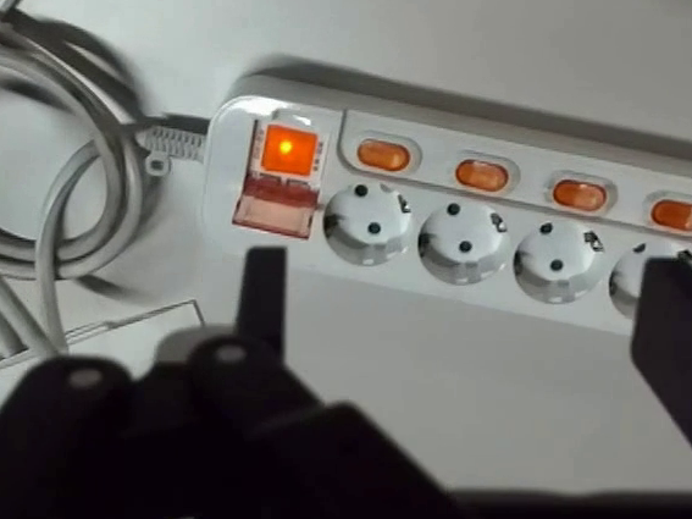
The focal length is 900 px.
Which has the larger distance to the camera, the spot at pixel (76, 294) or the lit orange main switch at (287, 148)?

spot at pixel (76, 294)

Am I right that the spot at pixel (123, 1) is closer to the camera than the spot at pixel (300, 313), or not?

Yes

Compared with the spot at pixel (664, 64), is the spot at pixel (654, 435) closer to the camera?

No

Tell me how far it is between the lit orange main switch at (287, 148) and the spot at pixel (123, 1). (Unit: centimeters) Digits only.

10.1

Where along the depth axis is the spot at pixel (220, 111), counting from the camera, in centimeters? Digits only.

36.7

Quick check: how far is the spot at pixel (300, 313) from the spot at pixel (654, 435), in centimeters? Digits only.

19.3

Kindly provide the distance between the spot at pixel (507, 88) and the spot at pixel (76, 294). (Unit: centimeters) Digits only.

23.4

